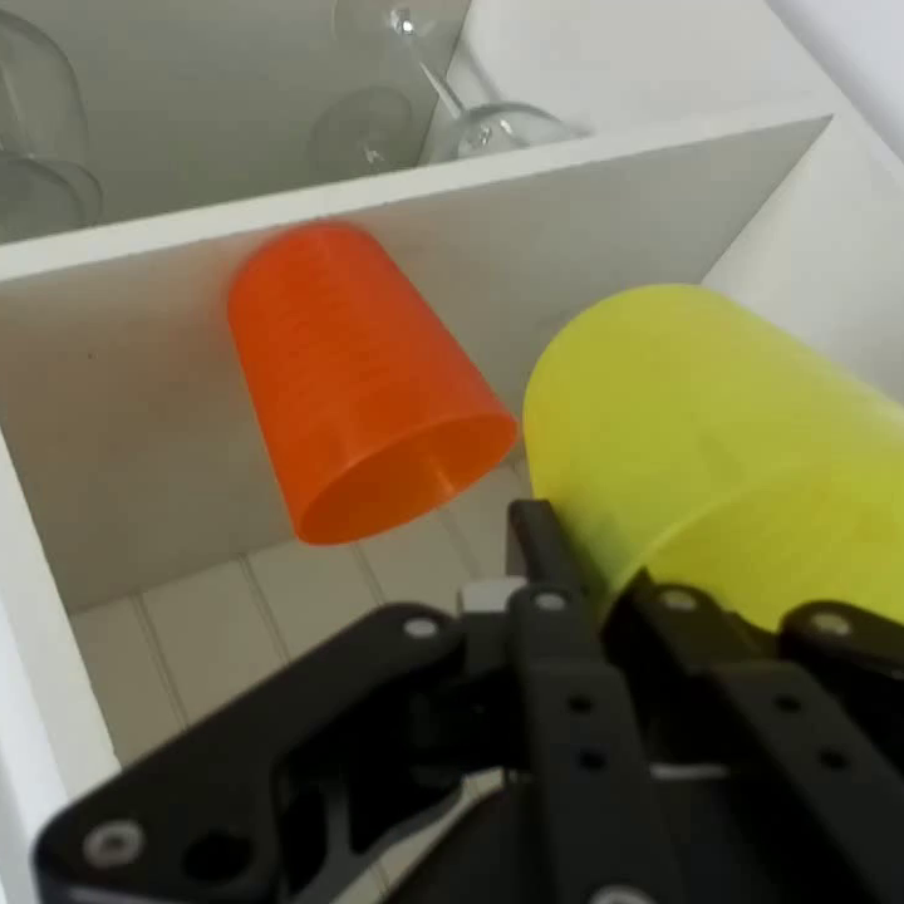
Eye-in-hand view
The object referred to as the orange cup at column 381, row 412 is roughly 9.6 cm long.
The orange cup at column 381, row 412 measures 6.3 cm across.
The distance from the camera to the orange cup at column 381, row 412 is 25.1 cm.
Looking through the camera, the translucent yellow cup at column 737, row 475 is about 13.8 cm away.
